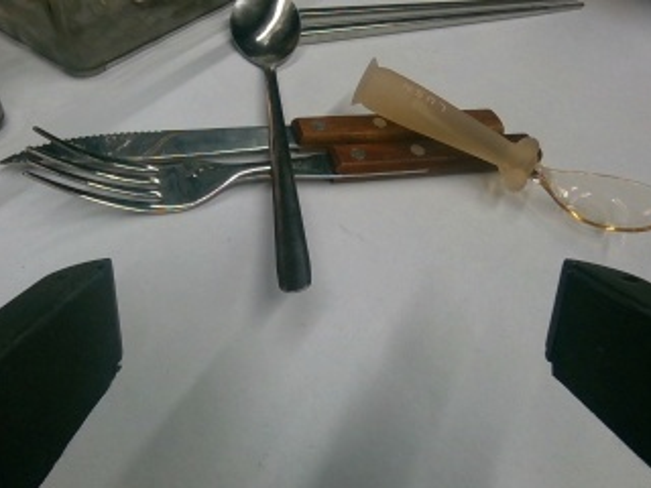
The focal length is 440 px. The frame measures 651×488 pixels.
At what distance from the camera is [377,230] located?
168mm

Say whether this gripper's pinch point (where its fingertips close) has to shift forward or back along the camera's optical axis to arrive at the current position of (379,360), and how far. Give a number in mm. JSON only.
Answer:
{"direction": "forward", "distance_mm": 23}

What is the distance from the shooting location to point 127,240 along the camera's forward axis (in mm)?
143

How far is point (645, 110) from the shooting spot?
0.854 feet

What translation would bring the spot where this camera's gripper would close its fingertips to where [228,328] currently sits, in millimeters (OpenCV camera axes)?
(-31, 18, 19)

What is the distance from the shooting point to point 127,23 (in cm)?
19.0

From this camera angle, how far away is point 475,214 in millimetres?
183

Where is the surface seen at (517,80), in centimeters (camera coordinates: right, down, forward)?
(10.7, -9.2, 25.5)

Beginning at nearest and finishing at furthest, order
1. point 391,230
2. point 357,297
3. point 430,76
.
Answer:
point 357,297 → point 391,230 → point 430,76

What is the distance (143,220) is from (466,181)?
0.133 m

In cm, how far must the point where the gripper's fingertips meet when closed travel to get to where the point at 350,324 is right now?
3.4

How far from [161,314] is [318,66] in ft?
0.507

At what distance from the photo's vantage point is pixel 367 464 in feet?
0.388

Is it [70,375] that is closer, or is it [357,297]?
[70,375]

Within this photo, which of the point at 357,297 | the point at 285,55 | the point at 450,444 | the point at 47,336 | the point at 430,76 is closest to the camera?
the point at 47,336

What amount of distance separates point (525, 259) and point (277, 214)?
97 mm

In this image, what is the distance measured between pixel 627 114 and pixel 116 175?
265mm

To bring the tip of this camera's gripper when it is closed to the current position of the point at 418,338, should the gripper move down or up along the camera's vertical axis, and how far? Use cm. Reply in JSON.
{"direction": "down", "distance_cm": 2.3}

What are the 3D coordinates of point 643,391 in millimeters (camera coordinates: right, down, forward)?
(47, 22, 68)

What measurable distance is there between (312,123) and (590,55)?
8.45 inches

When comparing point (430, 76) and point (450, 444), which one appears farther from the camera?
point (430, 76)

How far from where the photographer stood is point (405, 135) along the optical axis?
0.186 metres

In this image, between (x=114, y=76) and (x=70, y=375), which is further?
(x=114, y=76)

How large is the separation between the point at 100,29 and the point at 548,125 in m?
0.217

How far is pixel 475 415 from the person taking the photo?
0.435ft

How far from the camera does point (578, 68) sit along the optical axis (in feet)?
0.907

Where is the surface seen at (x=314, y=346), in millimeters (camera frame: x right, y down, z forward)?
(-4, 31, 135)
